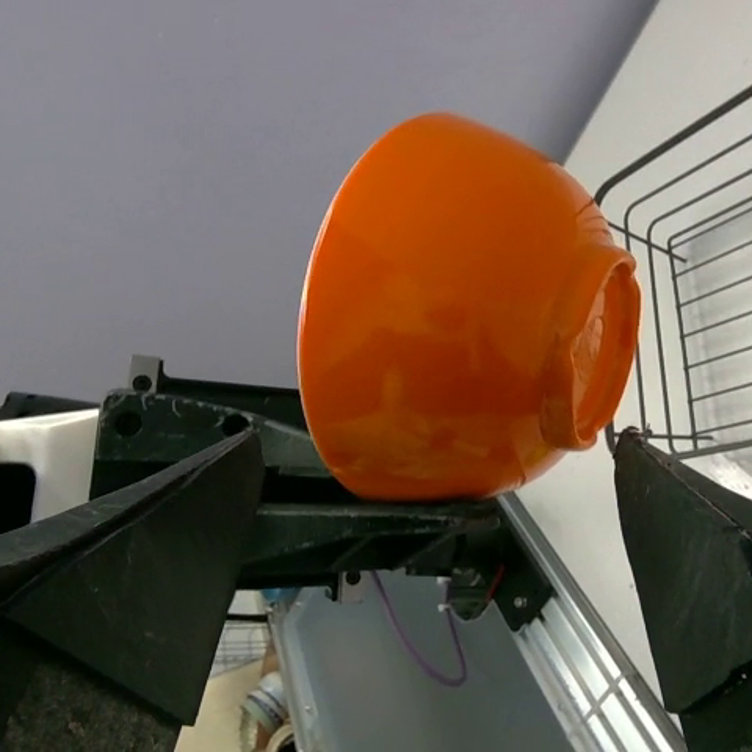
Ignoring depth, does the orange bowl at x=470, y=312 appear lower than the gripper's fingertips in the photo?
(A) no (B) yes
(A)
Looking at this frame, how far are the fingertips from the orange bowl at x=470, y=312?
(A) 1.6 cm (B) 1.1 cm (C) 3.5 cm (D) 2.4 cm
(C)
